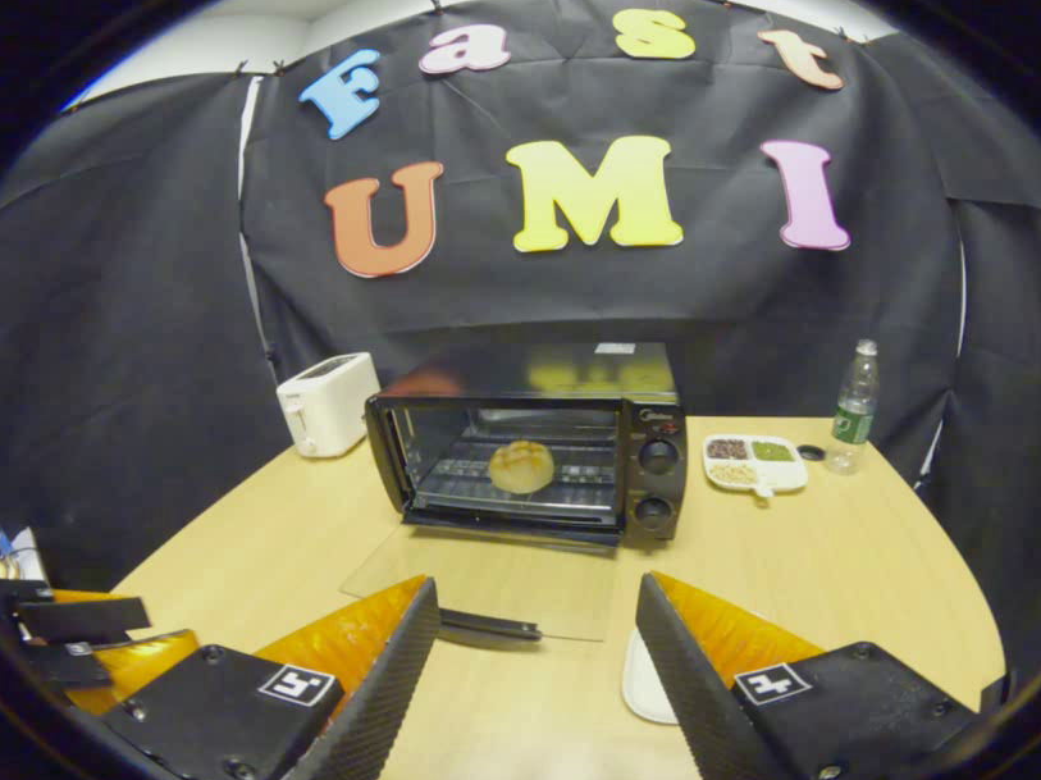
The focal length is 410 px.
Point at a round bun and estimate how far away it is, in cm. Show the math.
Location: (523, 461)
Edge pixels: (488, 466), (553, 466)
Apparent span = 553 - 488 = 65 px
Actual span ≈ 7.8 cm
Distance from the camera = focal length × actual span / apparent span = 410 × 7.8 / 65 = 49.2 cm
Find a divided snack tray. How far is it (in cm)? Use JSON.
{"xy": [750, 461], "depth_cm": 52.7}
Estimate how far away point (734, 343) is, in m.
0.764
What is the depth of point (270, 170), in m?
0.734
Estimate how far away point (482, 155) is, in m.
0.735
